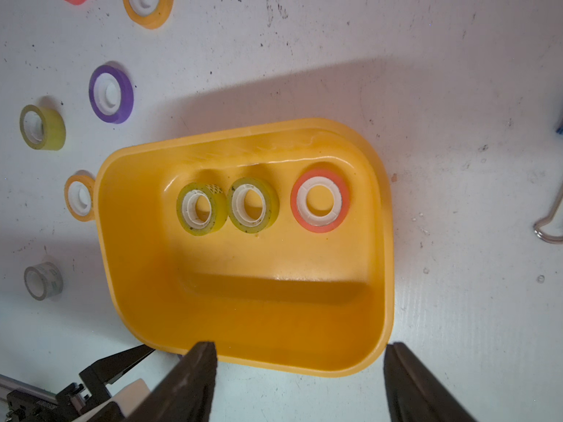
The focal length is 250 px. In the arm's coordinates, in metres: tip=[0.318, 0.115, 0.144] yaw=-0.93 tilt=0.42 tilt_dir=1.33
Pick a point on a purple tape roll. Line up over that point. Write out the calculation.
Purple tape roll: at (111, 94)
Spot straight below the gripper: (349, 257)
Error right in the image ≈ -0.261 m
Error up in the image ≈ 0.150 m
Image right, in the arm's axes = (cos(yaw), sin(yaw)) = (cos(-0.93), sin(-0.93)) = (0.598, -0.802)
Image up, in the arm's axes = (-sin(yaw), cos(yaw)) = (0.802, 0.598)
Move = error right * image right + error up * image up = -0.261 * (0.598, -0.802) + 0.150 * (0.802, 0.598) = (-0.036, 0.299) m
Goal = tip + move = (0.318, 0.115) + (-0.036, 0.299) = (0.282, 0.414) m
Length of the move = sqrt((-0.036)^2 + 0.299^2) = 0.301 m
Lined up already (within 0.02 m)? 0.301 >= 0.02, so no
